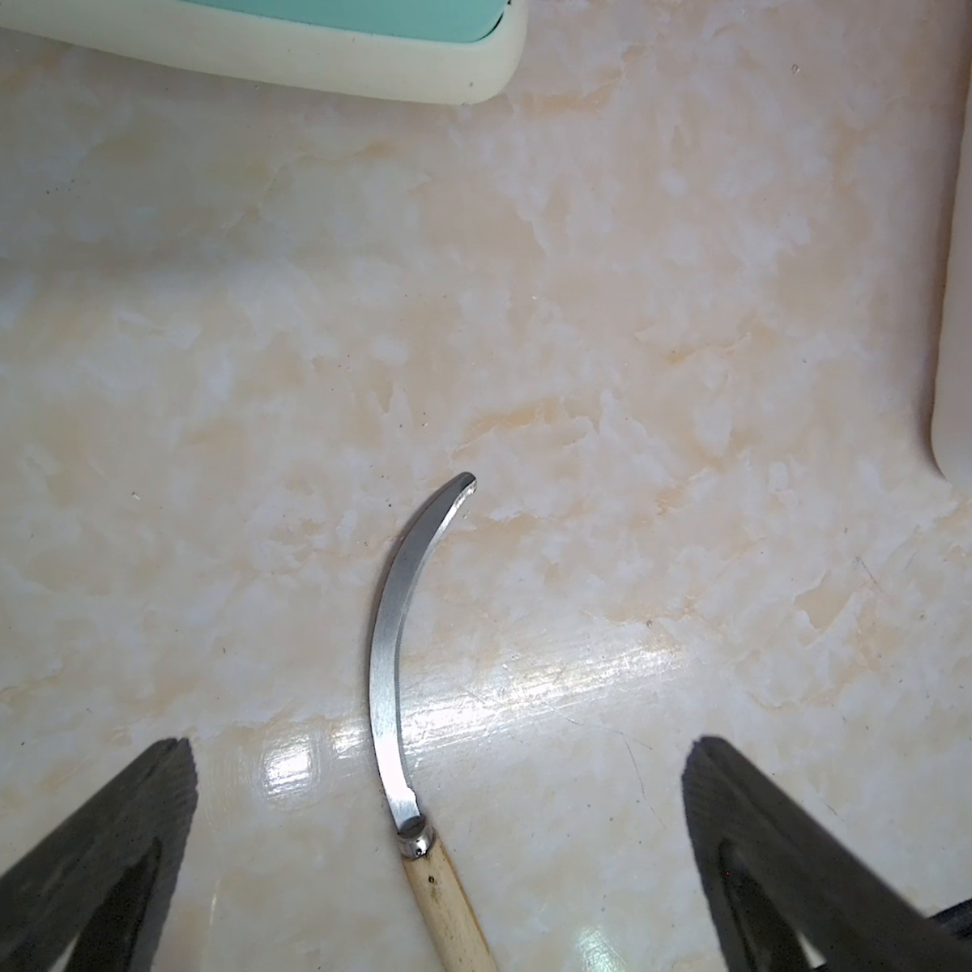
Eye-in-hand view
the orange-handled grey-bladed sickle distance along gripper axis (mm):
83
alignment offset from the tool axis to the orange-handled grey-bladed sickle (mm; count right and up as positive):
[-2, -181]
